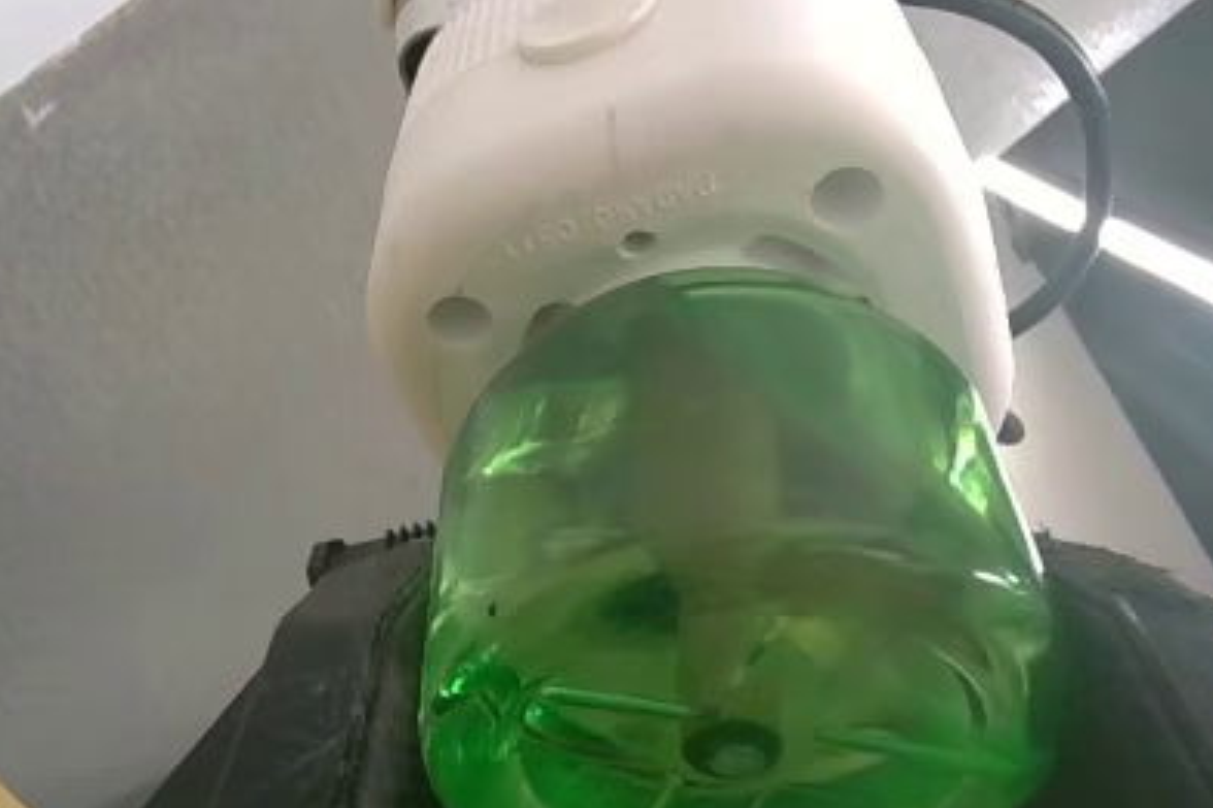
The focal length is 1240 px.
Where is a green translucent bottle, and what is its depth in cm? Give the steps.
Pixel: (734, 645)
Edge pixels: (435, 580), (1044, 597)
Span in the image = sqrt((1044 - 435)^2 + (597 - 580)^2) = 609 px
Real span: about 3.8 cm
Depth = focal length * real span / span in the image = 1240 * 3.8 / 609 = 7.7 cm
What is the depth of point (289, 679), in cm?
7.4
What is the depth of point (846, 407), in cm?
8.0
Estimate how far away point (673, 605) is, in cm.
7.2
